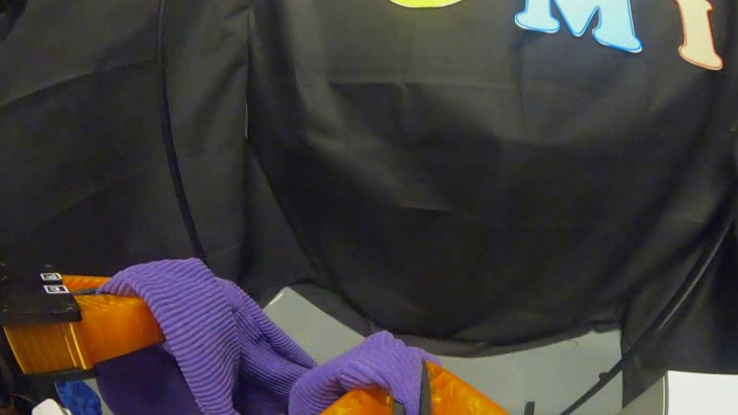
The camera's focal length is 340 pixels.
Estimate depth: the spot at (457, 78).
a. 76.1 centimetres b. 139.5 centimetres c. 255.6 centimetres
a. 76.1 centimetres
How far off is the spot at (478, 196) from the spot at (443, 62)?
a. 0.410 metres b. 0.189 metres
a. 0.410 metres
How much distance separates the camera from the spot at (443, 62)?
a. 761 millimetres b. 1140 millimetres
a. 761 millimetres
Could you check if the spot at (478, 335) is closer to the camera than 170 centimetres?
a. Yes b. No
a. Yes
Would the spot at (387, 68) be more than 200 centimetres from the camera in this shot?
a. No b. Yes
a. No
